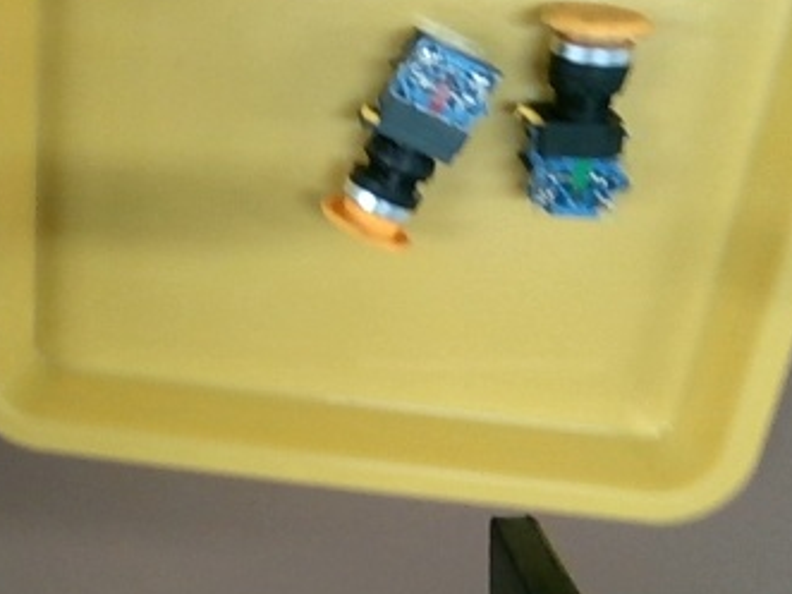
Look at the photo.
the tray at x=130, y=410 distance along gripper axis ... 230 millimeters.
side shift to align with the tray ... 51 millimeters left.
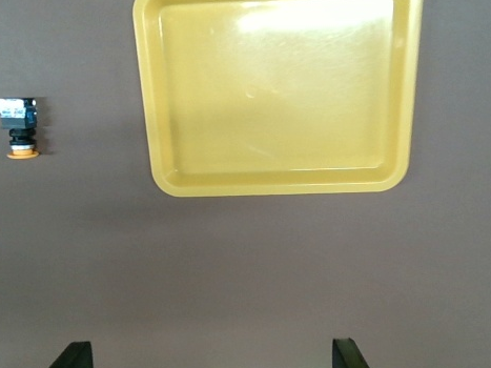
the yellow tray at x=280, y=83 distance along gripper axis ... 372 millimeters.
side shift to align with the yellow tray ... 65 millimeters right.
